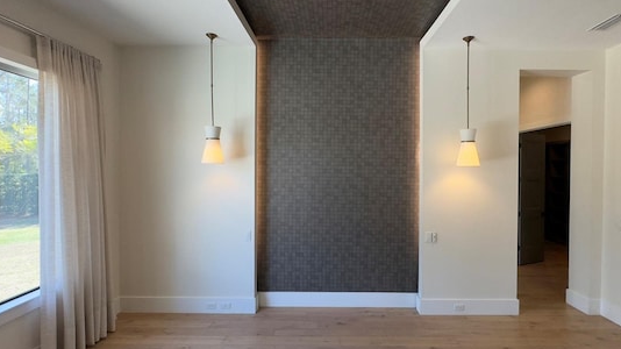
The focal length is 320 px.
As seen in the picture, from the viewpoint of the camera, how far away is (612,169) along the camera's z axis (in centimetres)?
296

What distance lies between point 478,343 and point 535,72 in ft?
8.91

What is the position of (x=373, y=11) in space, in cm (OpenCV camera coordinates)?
(55, -141, 272)

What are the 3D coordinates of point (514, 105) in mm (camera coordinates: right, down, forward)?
(2092, -707, 3130)

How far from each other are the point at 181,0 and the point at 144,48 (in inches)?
49.3

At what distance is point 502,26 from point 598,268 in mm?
2611

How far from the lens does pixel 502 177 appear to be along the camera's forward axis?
3.14 m

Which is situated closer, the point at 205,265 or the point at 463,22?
the point at 463,22

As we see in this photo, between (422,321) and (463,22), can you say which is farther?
(422,321)

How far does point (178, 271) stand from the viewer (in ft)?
11.1

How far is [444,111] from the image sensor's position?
3178 millimetres

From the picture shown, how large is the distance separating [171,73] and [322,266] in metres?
2.54

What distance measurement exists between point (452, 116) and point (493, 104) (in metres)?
0.43

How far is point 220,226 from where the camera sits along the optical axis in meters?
3.35

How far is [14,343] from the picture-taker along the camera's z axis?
93.6 inches

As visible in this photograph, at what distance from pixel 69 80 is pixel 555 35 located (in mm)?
4124

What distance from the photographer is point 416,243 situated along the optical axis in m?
3.33

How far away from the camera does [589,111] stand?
10.2ft

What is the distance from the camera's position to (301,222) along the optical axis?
11.2ft

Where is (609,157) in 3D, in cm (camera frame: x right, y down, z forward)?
(298, -17, 299)

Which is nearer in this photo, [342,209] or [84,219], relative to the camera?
[84,219]
